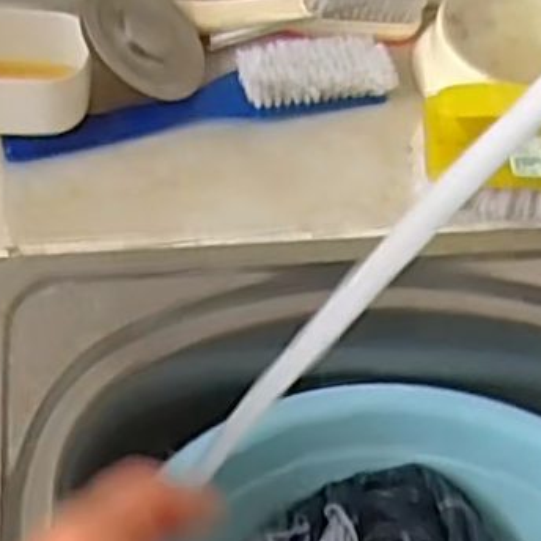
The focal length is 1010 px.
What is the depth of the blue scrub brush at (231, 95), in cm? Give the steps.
Edges: (3, 140), (396, 75)
Physical size across the view ≈ 23.7 cm
Size in the image = sqrt((396 - 3)^2 + (140 - 75)^2) = 398 px
Depth = focal length * physical size / size in the image = 1010 * 23.7 / 398 = 60.1 cm
